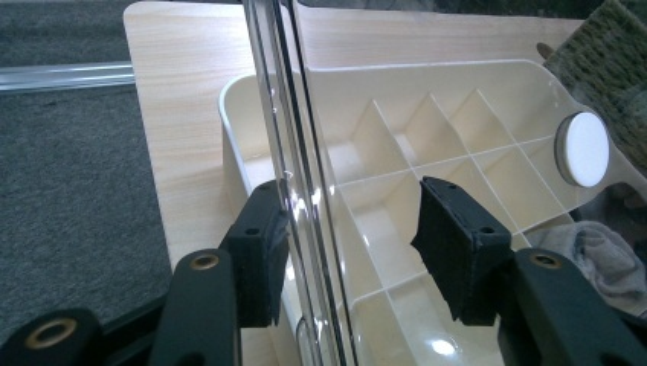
From the viewpoint of this photo, point <495, 154> is 26.8 cm away.
The front-to-back separation from point <405, 302> back to point <52, 17> is 82.0 cm.
The range from the camera to point <432, 264> is 9.1 cm.
Point <437, 89> lies at roughly 27.0 cm from the camera.
